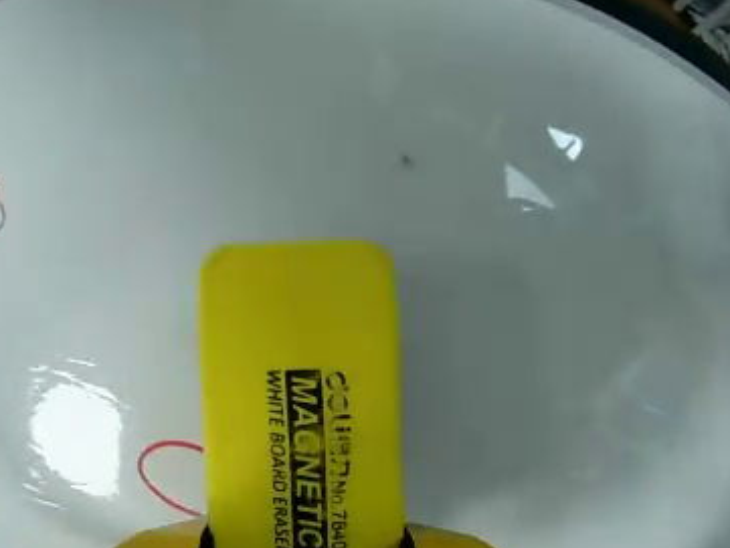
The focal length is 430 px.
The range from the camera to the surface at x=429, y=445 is 13.7 cm.
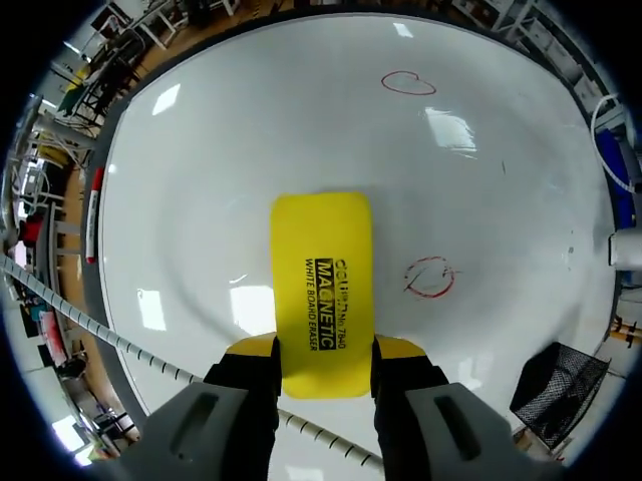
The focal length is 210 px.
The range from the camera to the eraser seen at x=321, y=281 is 9.0 cm.
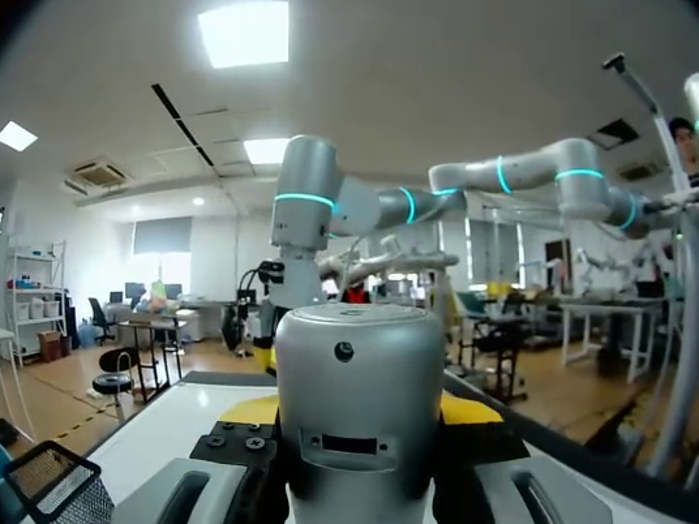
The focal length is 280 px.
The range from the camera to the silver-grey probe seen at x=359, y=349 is 6.6 cm.
